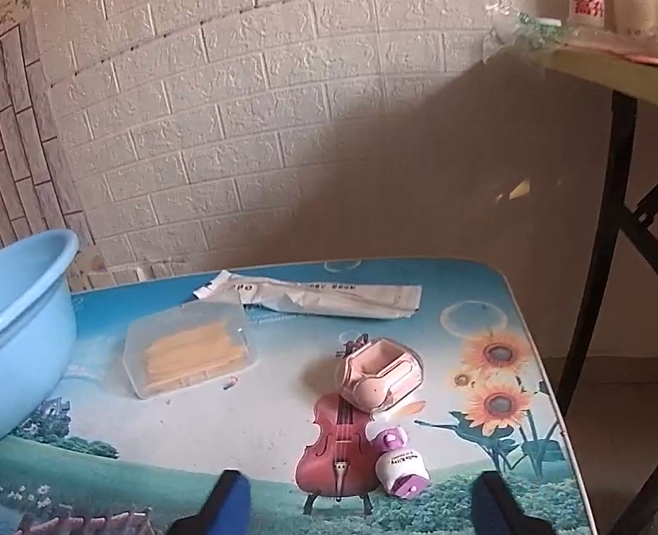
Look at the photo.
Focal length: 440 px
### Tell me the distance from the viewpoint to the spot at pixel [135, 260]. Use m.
Around 0.947 m.

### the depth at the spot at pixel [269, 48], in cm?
Approximately 68.0 cm.

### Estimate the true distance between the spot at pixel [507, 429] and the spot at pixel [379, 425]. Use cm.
Somewhere around 7.2 cm.

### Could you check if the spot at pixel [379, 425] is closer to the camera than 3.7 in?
no

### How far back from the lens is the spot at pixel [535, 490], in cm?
That's 17.2 cm.

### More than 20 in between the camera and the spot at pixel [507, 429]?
no

